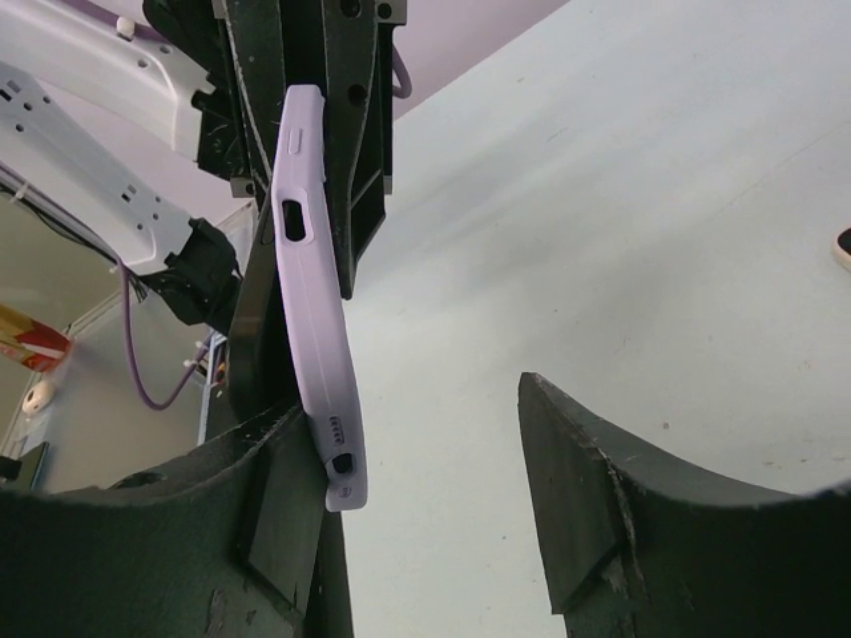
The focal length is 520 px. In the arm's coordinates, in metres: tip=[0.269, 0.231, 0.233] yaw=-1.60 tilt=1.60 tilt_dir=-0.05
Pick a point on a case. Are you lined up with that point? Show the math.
Case: pixel (309, 294)
Going straight down, the gripper lands at: (607, 571)
Gap right in the image: about -0.005 m
Gap up in the image: about -0.002 m
Image right, in the arm's axes = (cos(yaw), sin(yaw)) = (cos(-1.60), sin(-1.60)) = (-0.029, -1.000)
Image up, in the arm's axes = (-sin(yaw), cos(yaw)) = (1.000, -0.029)
Move = gap right * image right + gap up * image up = -0.005 * (-0.029, -1.000) + (-0.002) * (1.000, -0.029) = (-0.002, 0.005) m
Target = tip + move = (0.269, 0.231) + (-0.002, 0.005) = (0.267, 0.236) m
Distance to move = sqrt((-0.002)^2 + 0.005^2) = 0.005 m
Lined up (within 0.02 m)? 0.005 < 0.02, so yes
